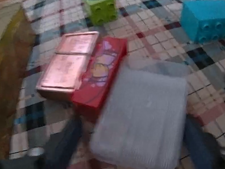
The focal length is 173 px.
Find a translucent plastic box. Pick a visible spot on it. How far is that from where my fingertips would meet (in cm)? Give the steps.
Where the fingertips would meet: at (130, 117), depth ≈ 13.1 cm
Translucent plastic box: at (141, 119), depth ≈ 10.2 cm
Forward = object depth - fingertip depth = 10.2 - 13.1 = -2.9 cm
Right of the fingertips ≈ 0.7 cm
Down from the fingertips ≈ -0.6 cm
Total distance = √(forward² + right² + down²) = √((-2.9)² + 0.7² + (-0.6)²) = 3.0 cm
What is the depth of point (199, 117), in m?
0.12
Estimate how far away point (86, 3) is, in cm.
19.1
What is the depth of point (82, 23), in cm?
20.8
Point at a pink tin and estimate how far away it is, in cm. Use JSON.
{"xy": [68, 66], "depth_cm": 14.1}
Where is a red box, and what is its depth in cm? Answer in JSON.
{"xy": [102, 77], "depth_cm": 11.5}
